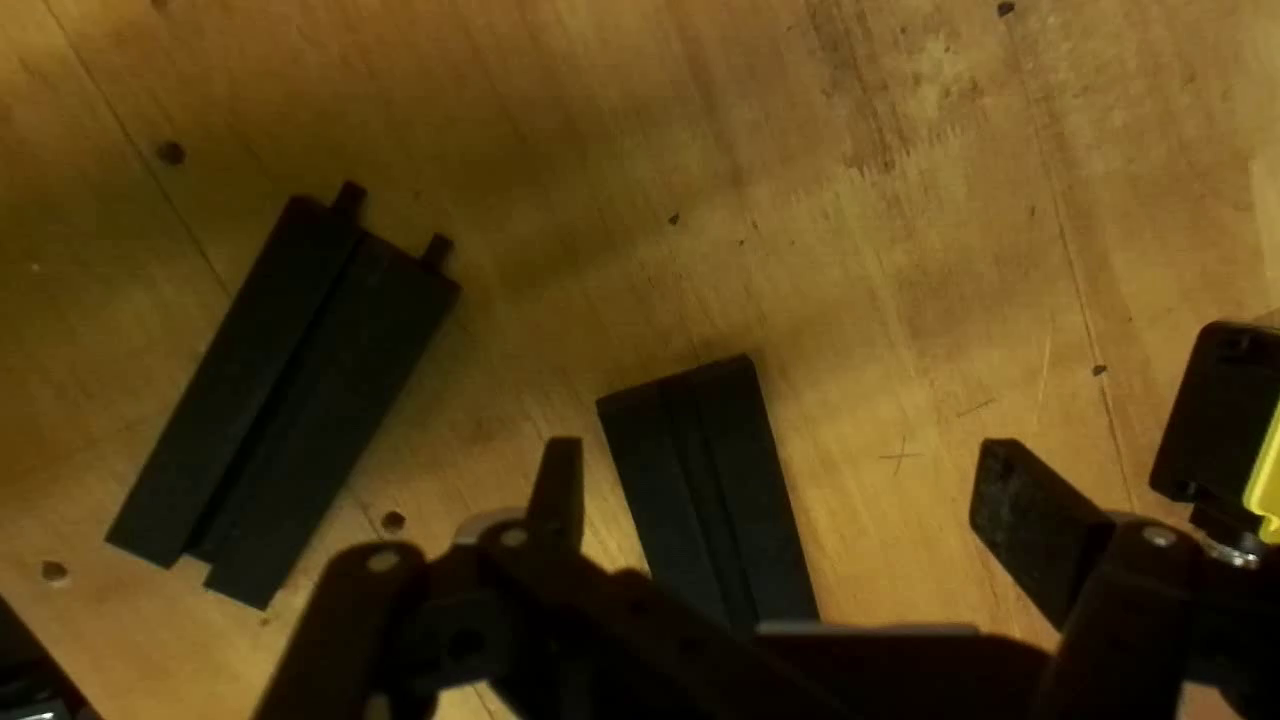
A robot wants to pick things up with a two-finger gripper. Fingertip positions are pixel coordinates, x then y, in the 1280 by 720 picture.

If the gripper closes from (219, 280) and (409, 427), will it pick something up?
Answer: Yes

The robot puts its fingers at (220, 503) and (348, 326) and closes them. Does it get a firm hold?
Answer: No

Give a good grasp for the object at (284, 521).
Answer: [[175, 353], [389, 466]]

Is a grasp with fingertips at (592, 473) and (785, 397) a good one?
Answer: Yes

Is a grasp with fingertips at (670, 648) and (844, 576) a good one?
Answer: No

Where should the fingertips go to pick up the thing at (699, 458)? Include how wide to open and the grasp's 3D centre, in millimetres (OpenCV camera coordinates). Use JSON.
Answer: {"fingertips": [[613, 540], [806, 478]], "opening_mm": 86, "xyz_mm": [28, 61, 309]}

